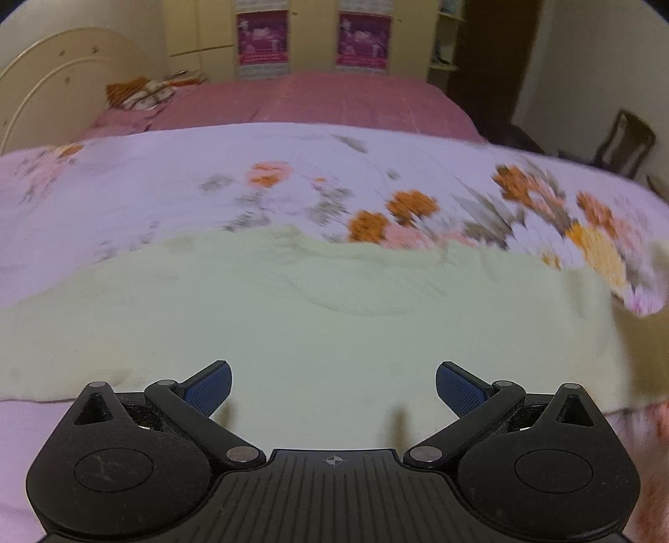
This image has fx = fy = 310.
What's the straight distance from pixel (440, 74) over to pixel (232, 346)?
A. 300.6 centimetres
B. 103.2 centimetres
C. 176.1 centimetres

A

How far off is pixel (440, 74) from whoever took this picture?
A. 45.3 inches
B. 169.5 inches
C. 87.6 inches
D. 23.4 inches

C

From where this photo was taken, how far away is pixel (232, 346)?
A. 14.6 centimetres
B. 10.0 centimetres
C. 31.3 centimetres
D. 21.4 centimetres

D

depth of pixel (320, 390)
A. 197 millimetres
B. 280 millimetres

A

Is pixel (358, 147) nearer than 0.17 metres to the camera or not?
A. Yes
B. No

B

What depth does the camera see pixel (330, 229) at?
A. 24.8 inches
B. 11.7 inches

B

